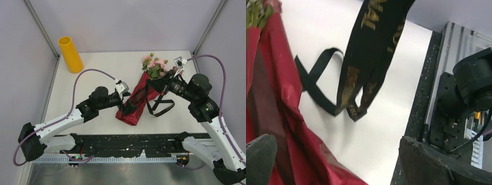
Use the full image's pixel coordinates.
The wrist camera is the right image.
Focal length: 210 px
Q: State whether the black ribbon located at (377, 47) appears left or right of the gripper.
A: Right.
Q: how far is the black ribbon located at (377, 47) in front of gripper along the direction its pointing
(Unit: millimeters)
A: 125mm.
